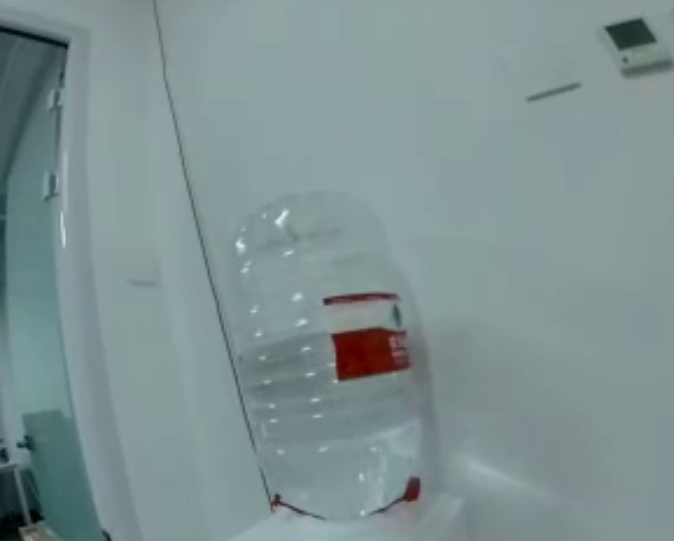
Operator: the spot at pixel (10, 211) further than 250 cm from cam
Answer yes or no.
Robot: No.
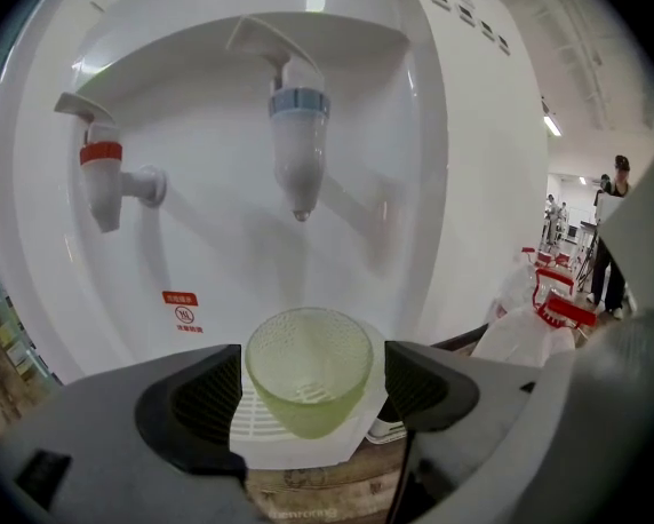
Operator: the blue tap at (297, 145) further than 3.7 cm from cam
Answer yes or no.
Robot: Yes.
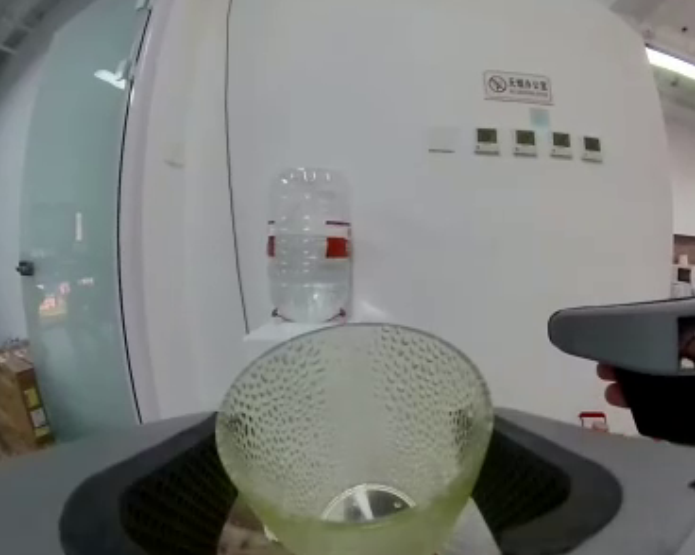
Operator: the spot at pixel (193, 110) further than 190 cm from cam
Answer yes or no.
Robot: No.
